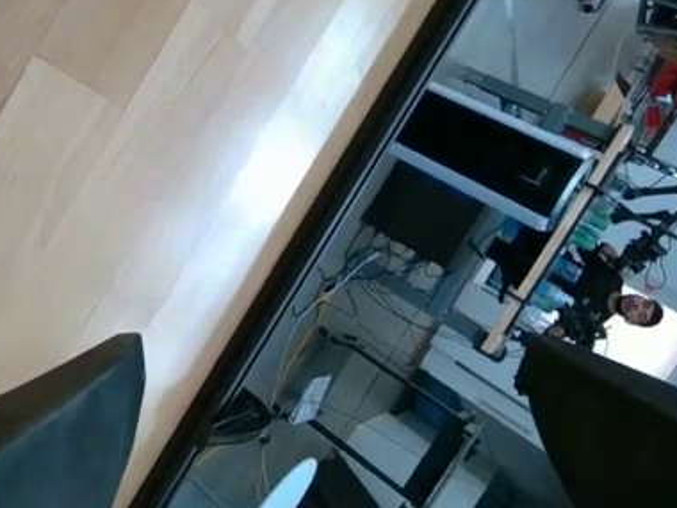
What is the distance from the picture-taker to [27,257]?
0.218 metres

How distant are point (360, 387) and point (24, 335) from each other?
12.160 ft

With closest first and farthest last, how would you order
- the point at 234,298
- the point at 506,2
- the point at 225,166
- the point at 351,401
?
the point at 225,166 → the point at 234,298 → the point at 506,2 → the point at 351,401

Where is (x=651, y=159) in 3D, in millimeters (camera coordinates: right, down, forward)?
(2185, -664, 4288)

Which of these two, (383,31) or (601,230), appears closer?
(383,31)

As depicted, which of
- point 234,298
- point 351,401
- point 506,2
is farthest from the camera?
point 351,401

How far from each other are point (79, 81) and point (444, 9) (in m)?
0.303

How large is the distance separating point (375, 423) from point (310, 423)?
716 mm

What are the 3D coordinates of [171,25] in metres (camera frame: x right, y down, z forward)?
(-0.066, -0.089, 0.222)

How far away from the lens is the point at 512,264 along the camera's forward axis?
3.163 meters

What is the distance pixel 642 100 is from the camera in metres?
4.519

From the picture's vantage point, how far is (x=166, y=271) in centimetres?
30.5

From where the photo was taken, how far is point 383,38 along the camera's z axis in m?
0.377

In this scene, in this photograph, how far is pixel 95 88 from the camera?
206 millimetres

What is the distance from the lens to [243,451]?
3274mm

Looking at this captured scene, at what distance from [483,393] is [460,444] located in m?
1.166

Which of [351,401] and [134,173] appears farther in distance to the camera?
[351,401]

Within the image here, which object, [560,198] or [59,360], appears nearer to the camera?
[59,360]

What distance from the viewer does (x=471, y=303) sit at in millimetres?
3395

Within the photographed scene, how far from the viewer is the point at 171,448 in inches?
16.32

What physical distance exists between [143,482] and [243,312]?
14.7 centimetres

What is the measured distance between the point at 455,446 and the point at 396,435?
0.794m

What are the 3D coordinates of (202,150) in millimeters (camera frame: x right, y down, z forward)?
(-67, -50, 278)
